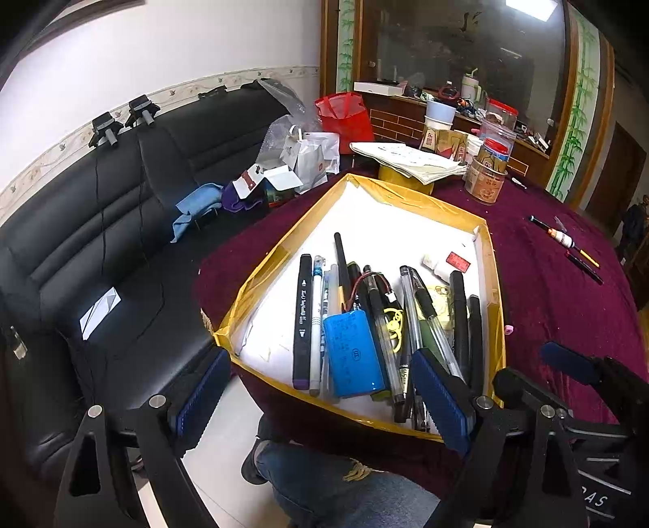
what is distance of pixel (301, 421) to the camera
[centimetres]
18 centimetres
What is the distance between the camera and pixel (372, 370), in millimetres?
168 millimetres
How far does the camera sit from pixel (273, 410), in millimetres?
191 millimetres
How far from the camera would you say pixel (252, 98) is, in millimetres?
1013 millimetres
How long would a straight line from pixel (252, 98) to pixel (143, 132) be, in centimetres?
60 centimetres
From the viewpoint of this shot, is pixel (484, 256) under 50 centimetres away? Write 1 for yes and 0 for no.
1
